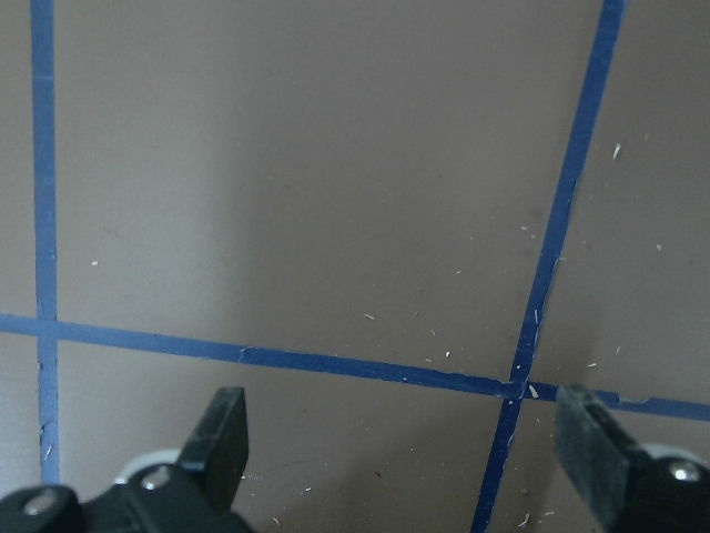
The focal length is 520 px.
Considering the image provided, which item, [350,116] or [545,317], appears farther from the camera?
[545,317]

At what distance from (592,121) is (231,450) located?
20.2 centimetres

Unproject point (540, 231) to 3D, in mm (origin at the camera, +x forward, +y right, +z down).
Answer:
(244, 83, -16)

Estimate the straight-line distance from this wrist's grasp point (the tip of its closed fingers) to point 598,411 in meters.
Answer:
0.06

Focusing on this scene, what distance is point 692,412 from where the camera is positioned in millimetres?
271

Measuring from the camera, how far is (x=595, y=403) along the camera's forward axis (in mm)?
130

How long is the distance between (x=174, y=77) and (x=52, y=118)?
0.06m

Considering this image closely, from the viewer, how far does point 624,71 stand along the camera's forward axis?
0.738ft

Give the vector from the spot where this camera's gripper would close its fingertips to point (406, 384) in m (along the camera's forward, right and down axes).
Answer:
(0.105, 0.010, 0.022)

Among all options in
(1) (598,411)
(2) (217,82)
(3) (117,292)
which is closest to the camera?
(1) (598,411)

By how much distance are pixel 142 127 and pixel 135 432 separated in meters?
0.15

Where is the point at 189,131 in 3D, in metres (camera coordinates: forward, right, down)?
(0.230, -0.078, -0.059)

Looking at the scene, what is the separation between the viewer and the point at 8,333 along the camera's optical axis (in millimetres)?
254

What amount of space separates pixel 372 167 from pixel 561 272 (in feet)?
0.34

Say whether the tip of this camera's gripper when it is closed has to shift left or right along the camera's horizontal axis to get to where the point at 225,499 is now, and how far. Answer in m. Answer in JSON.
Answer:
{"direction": "left", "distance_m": 0.043}

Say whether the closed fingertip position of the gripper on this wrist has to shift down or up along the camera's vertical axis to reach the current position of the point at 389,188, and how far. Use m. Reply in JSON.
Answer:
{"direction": "up", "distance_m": 0.074}

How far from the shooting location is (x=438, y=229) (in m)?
0.24

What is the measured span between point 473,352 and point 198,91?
0.582 feet

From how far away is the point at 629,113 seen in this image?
0.23 metres

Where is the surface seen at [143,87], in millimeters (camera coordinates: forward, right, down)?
(225, -96, -77)

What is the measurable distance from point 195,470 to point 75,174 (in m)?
0.18

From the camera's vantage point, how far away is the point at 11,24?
0.714 ft

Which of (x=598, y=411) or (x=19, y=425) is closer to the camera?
(x=598, y=411)

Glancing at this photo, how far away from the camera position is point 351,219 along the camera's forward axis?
241 mm

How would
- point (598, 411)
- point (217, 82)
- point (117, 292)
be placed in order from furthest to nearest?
point (117, 292) > point (217, 82) > point (598, 411)

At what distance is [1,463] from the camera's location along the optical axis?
0.899 feet

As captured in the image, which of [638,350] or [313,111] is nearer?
[313,111]
